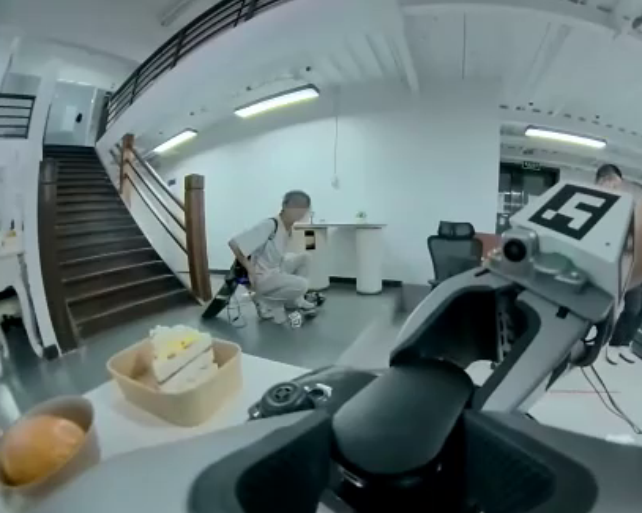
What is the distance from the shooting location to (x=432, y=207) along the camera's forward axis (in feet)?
8.316

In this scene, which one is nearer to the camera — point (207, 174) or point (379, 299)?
point (379, 299)

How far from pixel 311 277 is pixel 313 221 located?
2.729 feet

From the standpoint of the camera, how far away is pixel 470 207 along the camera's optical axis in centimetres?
232.4

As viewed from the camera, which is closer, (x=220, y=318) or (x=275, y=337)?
(x=275, y=337)

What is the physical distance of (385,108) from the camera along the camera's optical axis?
2.715 m

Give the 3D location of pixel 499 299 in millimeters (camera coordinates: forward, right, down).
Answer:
(139, 129, 28)

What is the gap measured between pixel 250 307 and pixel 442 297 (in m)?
2.299

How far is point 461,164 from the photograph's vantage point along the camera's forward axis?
2.340 m

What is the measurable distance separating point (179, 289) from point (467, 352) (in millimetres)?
2892

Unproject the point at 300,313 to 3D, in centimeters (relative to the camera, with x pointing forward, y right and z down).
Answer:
(181.5, -16.5, 42.6)

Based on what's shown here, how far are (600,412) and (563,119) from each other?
3.813 m

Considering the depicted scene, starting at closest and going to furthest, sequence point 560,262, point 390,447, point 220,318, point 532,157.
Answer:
point 390,447, point 560,262, point 220,318, point 532,157

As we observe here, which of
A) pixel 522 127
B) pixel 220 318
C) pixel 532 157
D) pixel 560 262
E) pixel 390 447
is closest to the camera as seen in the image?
pixel 390 447

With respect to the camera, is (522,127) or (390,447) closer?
(390,447)

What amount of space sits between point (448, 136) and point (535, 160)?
2503 mm

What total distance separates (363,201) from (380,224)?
24.02 inches

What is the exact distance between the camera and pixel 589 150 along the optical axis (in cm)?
232.2

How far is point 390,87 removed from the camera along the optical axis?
8.721 ft

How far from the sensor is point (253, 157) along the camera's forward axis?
371.8cm

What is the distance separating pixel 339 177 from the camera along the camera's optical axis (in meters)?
3.062

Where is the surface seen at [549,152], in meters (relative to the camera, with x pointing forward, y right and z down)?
(2.916, 3.887, -2.148)

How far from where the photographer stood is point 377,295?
252.3cm
